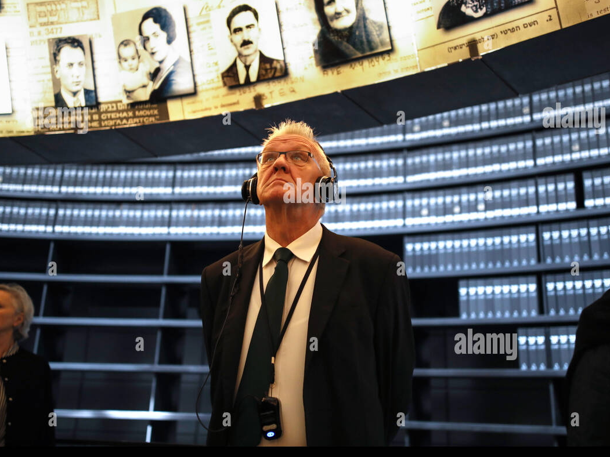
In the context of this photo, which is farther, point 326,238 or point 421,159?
point 421,159

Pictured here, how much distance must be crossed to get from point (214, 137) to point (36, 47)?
75 cm

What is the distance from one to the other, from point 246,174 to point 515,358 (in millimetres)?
2412

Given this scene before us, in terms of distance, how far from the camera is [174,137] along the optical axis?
83.3 inches

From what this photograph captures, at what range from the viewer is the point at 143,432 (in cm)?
489

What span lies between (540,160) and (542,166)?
100mm

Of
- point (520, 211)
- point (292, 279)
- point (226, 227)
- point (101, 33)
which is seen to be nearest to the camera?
point (292, 279)

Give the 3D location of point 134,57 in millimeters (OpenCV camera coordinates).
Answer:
(-585, -591, 2114)

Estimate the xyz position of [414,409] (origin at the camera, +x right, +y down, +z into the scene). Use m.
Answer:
(0.78, 1.29, 4.36)

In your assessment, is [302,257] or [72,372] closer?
[302,257]

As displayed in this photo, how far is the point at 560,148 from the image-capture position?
405 centimetres

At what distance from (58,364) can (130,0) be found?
11.1ft

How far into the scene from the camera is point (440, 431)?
14.5ft

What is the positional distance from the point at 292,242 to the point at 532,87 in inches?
33.9

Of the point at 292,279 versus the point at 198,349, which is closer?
the point at 292,279

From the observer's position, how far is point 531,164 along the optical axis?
13.5ft

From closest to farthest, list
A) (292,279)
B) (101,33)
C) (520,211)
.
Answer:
(292,279)
(101,33)
(520,211)

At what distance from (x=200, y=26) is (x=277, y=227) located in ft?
3.20

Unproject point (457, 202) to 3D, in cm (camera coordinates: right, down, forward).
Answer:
(107, -19, 429)

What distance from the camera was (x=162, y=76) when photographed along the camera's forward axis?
2.07 meters

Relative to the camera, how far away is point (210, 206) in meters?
4.89

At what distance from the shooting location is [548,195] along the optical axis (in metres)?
3.99

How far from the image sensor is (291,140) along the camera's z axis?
147cm
